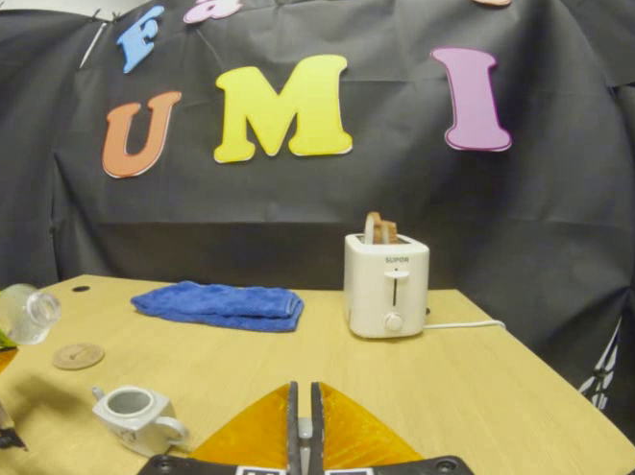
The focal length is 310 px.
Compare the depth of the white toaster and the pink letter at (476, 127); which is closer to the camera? the white toaster
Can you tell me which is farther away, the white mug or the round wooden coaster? the round wooden coaster
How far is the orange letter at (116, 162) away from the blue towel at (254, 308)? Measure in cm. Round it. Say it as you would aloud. seventy-four centimetres
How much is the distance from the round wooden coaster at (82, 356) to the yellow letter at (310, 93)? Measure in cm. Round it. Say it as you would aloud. seventy-eight centimetres
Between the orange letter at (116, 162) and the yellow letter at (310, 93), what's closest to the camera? the yellow letter
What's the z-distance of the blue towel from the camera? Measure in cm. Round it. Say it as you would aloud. fifty-six centimetres
